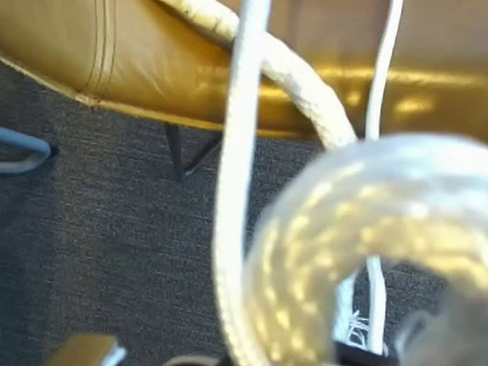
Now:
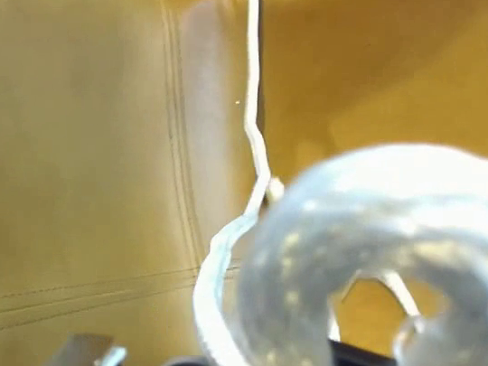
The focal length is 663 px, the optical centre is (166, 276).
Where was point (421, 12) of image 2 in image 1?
out of view
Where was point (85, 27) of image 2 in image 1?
out of view
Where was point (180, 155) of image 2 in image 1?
out of view
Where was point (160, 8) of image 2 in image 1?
out of view
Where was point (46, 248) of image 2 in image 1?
out of view
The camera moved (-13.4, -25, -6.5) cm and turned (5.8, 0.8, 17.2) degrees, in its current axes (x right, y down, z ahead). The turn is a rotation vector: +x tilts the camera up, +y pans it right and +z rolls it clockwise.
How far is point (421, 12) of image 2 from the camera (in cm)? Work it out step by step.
Same point in image 1: out of view, so can't triangulate
Depth by eye ≈ 45.7 cm
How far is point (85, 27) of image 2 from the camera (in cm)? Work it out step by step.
Same point in image 1: out of view, so can't triangulate
Depth by eye ≈ 36.9 cm
